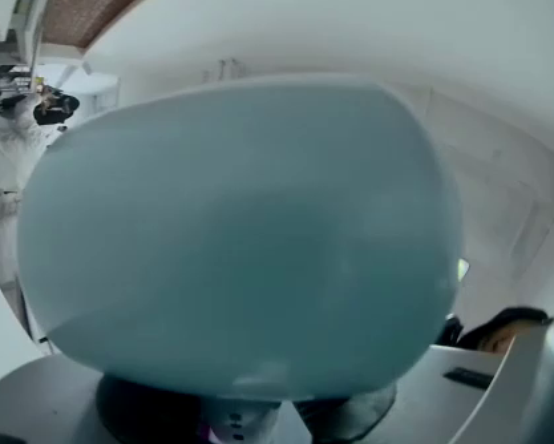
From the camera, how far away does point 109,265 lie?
1.81 inches

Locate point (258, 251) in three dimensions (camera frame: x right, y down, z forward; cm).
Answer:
(-0.4, 0.7, 4.7)

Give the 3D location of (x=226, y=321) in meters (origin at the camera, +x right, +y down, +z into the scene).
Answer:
(-0.013, 0.026, 0.048)

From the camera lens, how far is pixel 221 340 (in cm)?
4.9

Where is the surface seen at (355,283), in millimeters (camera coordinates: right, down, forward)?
(19, 15, 48)

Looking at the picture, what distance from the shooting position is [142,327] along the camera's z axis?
49 mm

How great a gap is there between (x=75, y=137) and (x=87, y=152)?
1.2cm

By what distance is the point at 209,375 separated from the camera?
0.051 meters

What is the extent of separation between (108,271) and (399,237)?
80mm

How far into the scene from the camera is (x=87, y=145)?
0.045 metres

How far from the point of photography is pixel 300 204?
0.152 ft

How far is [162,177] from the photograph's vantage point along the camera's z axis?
1.79 inches

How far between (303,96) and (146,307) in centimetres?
7.1

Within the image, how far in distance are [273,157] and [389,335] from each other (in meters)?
0.057

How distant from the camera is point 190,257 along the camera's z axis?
0.046 m

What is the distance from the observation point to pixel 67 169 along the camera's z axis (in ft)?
0.148

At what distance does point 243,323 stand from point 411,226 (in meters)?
0.048

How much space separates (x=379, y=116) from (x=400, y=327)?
5.5 centimetres
